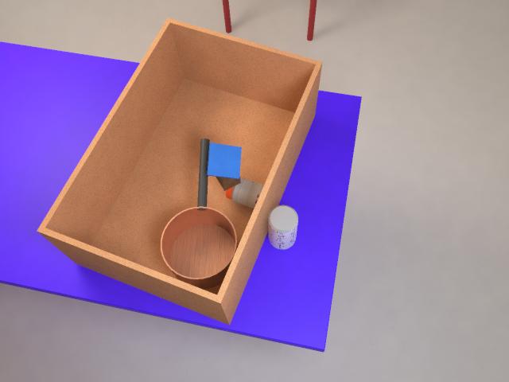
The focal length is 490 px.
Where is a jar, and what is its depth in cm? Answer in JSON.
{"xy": [245, 192], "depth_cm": 118.3}
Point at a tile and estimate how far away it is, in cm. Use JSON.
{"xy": [224, 161], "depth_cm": 114.0}
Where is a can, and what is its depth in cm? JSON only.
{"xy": [282, 227], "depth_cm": 107.9}
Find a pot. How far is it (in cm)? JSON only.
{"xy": [200, 238], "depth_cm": 119.6}
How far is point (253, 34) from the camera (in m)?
2.30
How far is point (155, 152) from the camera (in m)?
1.31
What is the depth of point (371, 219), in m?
1.89
